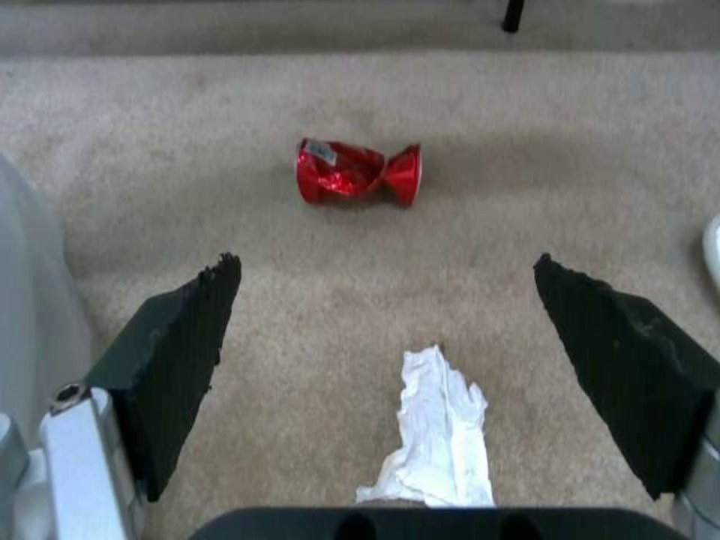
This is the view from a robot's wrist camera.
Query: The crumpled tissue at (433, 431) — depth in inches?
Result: 10.8 inches
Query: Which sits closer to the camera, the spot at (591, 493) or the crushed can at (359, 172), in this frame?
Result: the spot at (591, 493)
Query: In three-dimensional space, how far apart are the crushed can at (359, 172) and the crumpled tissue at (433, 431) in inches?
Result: 8.2 inches
